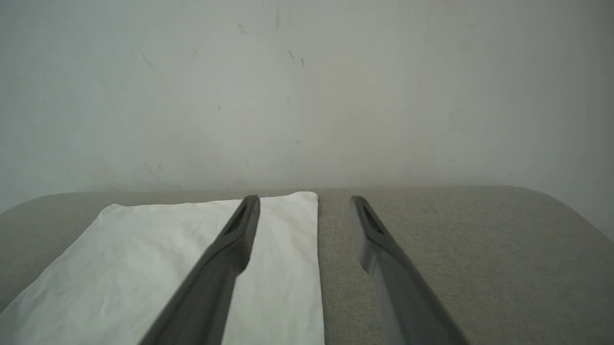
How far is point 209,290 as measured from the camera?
6.3 centimetres

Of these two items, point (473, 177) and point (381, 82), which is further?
point (473, 177)

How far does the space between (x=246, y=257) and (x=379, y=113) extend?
16.34 inches

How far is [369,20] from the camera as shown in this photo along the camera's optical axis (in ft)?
1.204

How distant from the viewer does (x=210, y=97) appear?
470mm

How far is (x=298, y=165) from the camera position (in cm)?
52.7

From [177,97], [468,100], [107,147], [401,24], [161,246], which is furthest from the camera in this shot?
[107,147]

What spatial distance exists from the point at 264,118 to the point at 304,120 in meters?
0.081

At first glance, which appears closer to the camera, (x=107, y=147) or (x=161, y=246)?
(x=161, y=246)

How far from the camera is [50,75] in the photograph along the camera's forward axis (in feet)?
1.608

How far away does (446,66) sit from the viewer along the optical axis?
1.266 ft

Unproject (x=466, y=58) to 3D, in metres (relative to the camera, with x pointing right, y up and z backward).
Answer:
(0.261, 0.181, -0.375)

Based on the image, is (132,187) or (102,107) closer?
(102,107)

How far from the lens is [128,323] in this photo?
0.217 meters

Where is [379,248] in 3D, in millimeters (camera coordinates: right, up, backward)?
(25, -26, -79)

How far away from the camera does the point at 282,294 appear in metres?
0.230

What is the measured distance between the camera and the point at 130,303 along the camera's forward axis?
0.768 feet

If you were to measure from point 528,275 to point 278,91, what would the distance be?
43.6 centimetres

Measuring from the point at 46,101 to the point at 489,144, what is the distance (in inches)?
38.08

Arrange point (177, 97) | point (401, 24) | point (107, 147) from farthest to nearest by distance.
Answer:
point (107, 147), point (177, 97), point (401, 24)

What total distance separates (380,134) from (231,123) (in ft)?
0.994

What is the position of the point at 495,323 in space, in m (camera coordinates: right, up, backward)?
(0.166, -0.133, -0.197)

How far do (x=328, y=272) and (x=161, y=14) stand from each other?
490 millimetres
